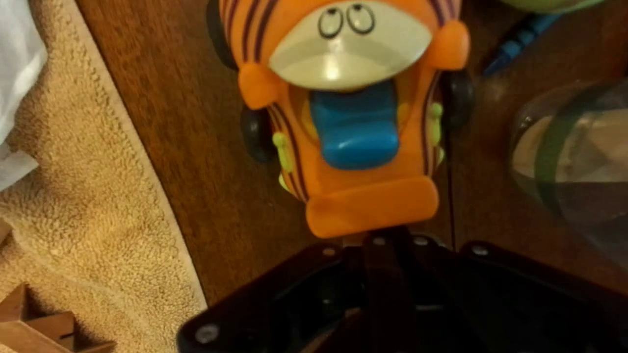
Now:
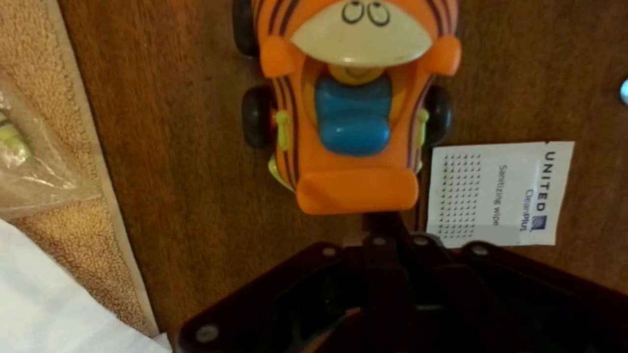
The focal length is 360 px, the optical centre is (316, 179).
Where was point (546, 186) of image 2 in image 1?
out of view
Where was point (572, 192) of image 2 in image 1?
out of view
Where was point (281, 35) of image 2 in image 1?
moved
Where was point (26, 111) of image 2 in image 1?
out of view
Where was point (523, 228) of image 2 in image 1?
out of view
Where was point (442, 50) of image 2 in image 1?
moved
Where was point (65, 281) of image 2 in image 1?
out of view
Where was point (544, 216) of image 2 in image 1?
out of view
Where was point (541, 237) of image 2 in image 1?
out of view
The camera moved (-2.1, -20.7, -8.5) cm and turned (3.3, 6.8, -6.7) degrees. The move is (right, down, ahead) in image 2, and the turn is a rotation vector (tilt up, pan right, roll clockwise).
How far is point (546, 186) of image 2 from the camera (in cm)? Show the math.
Same point in image 1: out of view, so can't triangulate
Depth: about 20.8 cm
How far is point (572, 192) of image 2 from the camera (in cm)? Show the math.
Same point in image 1: out of view, so can't triangulate
Depth: about 21.1 cm
